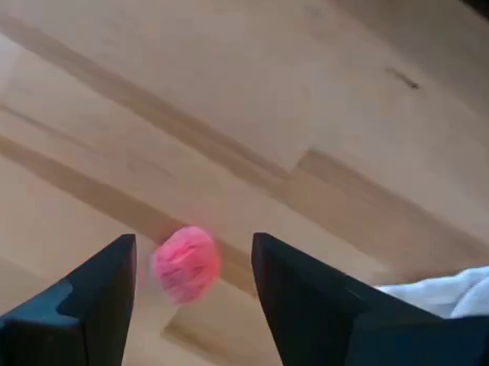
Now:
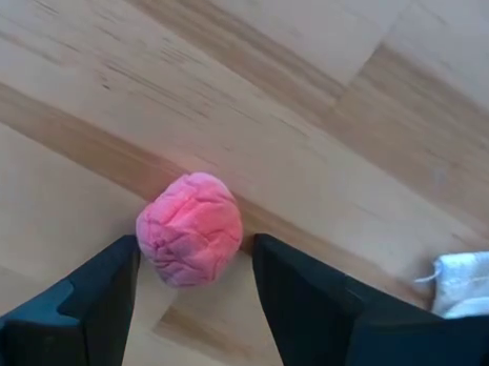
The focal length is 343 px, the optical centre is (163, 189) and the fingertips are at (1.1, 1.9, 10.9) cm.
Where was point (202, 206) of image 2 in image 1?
[194, 251]
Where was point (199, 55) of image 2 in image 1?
[192, 152]
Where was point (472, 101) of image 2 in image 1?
[378, 184]
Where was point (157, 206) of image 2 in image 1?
[163, 249]
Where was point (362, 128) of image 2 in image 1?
[304, 200]
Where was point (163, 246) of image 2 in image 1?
[168, 275]
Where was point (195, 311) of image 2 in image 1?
[191, 322]
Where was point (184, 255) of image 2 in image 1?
[182, 281]
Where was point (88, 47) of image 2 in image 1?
[123, 146]
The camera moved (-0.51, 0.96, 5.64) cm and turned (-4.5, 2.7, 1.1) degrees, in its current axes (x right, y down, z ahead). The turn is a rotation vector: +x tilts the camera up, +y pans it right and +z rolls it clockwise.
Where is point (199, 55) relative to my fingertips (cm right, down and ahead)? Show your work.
In image 1: (192, 152)
Lens distortion: small
Corrected for the turn = (192, 152) rotated by (4.5, -2.7, -1.1) degrees = (175, 124)
Parallax in y = 124 - 55 = 69 px
Pixels from centre = 124 - 189 = -65 px
Depth = (focal length * move down - pixels from centre * move ahead) / parallax = (343 * 0.96 - (-65) * 5.64) / 69 = (329.28 - (-366.6)) / 69 = 695.88 / 69 = 10.1 cm
Right of the camera = (x - centre x) * depth / focal length = (199 - 163) * 10.1 / 343 = 1.1 cm
Down from the camera = (y - centre y) * depth / focal length = (55 - 189) * 10.1 / 343 = -3.9 cm
From the fingertips = (right, down, depth) - fingertips = (1.1, -3.9, 10.1) - (1.1, 1.9, 10.9) = (0.0, -5.8, -0.8) cm
Is that point where the fingertips would close? no
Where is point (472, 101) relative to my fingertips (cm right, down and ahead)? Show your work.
In image 1: (378, 184)
Lens distortion: small
Corrected for the turn = (378, 184) rotated by (4.5, -2.7, -1.1) degrees = (357, 154)
Parallax in x = 357 - 472 = -115 px
Pixels from centre = 357 - 163 = 194 px
Depth = (focal length * move right - pixels from centre * move ahead) / parallax = (343 * (-0.51) - 194 * 5.64) / (-115) = (-174.93 - 1094.16) / (-115) = -1269.09 / (-115) = 11.0 cm
Right of the camera = (x - centre x) * depth / focal length = (472 - 163) * 11.0 / 343 = 9.9 cm
Down from the camera = (y - centre y) * depth / focal length = (101 - 189) * 11.0 / 343 = -2.8 cm
From the fingertips = (right, down, depth) - fingertips = (9.9, -2.8, 11.0) - (1.1, 1.9, 10.9) = (8.8, -4.7, 0.1) cm
Is that point where the fingertips would close? no
